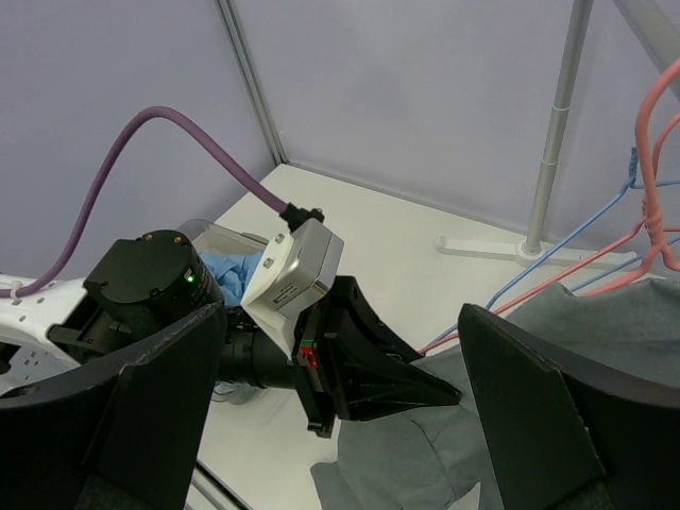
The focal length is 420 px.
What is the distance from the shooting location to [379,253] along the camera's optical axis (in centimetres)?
91.6

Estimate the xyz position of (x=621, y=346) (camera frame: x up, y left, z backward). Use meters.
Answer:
(-0.045, -0.142, -0.212)

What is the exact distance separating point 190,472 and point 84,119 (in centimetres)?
88.4

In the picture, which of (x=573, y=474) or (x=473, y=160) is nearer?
(x=573, y=474)

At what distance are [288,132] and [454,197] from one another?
49.4 cm

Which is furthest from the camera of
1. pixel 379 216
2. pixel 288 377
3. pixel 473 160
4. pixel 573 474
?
pixel 379 216

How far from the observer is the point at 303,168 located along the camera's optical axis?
1.191m

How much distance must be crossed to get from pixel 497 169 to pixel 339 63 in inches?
15.62

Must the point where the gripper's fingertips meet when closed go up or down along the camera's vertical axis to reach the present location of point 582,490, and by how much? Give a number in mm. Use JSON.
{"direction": "down", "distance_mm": 22}

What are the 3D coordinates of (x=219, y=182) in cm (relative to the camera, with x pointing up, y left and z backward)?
(20.8, 33.5, -111.5)

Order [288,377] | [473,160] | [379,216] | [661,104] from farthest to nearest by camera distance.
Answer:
[379,216], [473,160], [661,104], [288,377]

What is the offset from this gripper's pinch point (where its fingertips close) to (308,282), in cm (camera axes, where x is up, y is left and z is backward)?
(0.8, 1.6, -5.7)

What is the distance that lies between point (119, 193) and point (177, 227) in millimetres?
140

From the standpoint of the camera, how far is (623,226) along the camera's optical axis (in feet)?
2.464

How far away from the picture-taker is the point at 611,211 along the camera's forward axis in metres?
0.744

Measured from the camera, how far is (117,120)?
84.6cm

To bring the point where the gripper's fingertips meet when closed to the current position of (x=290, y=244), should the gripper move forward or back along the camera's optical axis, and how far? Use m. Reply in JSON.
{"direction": "forward", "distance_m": 0.063}

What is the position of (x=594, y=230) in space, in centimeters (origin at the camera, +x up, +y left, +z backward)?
(5.7, -47.8, -78.9)

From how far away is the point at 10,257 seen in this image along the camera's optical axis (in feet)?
2.560

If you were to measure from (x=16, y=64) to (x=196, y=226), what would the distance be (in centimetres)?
42.9

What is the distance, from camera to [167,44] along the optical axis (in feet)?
2.860

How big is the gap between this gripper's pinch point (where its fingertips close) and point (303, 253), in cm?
6.4

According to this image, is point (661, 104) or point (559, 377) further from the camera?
point (661, 104)

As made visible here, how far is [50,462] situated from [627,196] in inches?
33.32

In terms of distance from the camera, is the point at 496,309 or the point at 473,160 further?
the point at 473,160

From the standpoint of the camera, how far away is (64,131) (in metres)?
0.778

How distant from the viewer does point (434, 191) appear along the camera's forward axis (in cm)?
97.1
